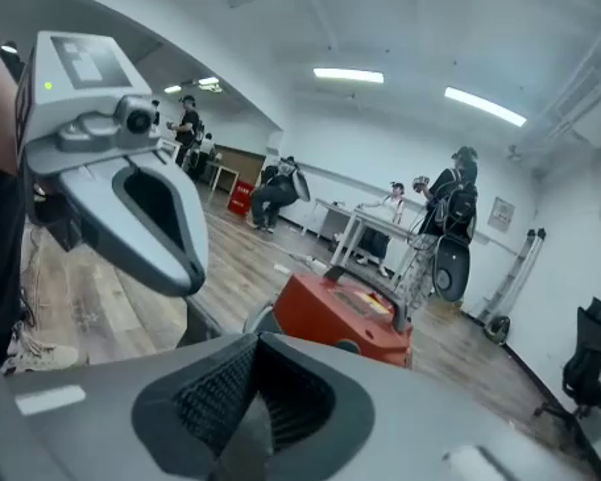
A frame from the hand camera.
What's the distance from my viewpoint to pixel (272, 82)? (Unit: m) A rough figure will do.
3.8 m
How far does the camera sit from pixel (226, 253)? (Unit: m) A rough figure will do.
1.4 m
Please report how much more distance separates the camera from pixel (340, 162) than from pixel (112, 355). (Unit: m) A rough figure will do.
4.2 m
